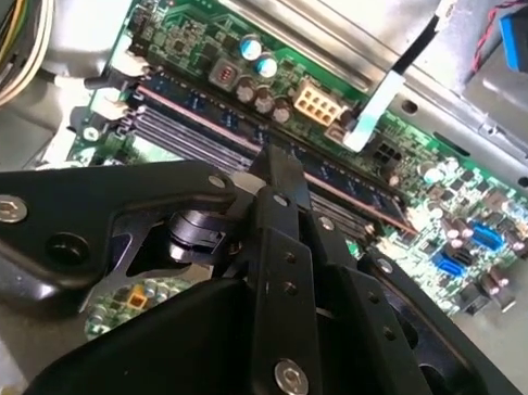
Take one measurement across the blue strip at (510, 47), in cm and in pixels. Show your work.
Actual size ≈ 2.1 cm
Opposite edges: (504, 17), (515, 69)
Size in the image = √((515 - 504)² + (69 - 17)²) = 53 px
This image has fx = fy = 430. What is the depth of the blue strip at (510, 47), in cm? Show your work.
Distance from the camera = focal length × actual size / size in the image = 430 × 2.1 / 53 = 17.0 cm
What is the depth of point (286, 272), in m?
0.087
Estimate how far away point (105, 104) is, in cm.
17.4
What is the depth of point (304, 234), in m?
0.121
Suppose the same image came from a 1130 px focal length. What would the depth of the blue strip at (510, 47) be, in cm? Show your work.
Distance from the camera = focal length × actual size / size in the image = 1130 × 2.1 / 53 = 44.8 cm
